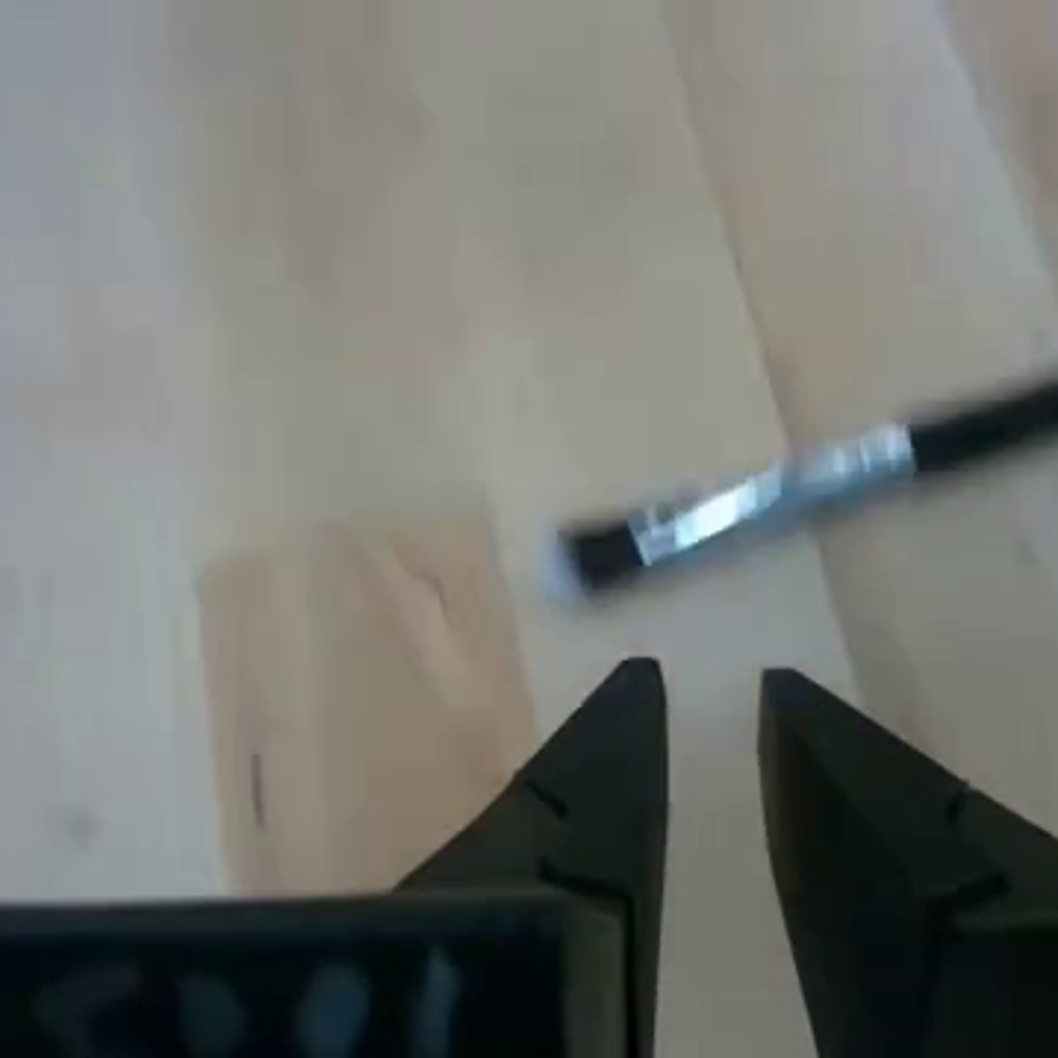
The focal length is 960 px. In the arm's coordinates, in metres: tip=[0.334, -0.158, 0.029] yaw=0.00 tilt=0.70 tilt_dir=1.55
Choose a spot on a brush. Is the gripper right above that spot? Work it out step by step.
Brush: at (979, 443)
Going straight down, the gripper lands at: (709, 732)
Offset right in the image ≈ 0.040 m
Offset up in the image ≈ 0.040 m
Image right, in the arm's axes = (cos(yaw), sin(yaw)) = (cos(0.00), sin(0.00)) = (1.000, 0.000)
Image up, in the arm's axes = (-sin(yaw), cos(yaw)) = (0.000, 1.000)
Move = offset right × image right + offset up × image up = 0.040 × (1.000, 0.000) + 0.040 × (0.000, 1.000) = (0.040, 0.040) m
New position = tip + move = (0.334, -0.158) + (0.040, 0.040) = (0.374, -0.118) m
Length of the move = √(0.040² + 0.040²) = 0.057 m
Lined up (within 0.02 m)? 0.057 ≥ 0.02, so no
